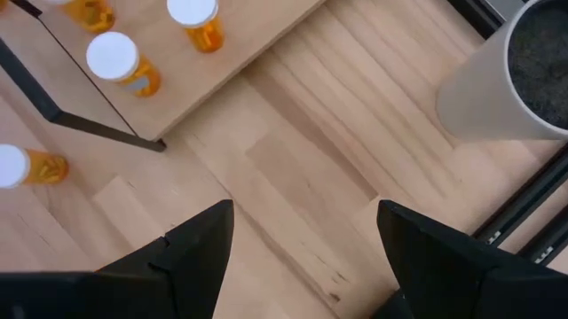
(1) Which half, top or bottom, does the orange medicine bottle at 117,63 occupy after the frame is given a three-quarter turn anticlockwise?
Solution: Top.
(2) If I poke the orange medicine bottle at 117,63 on its left side, will it slide toward the centre of the photo?
Solution: Yes.
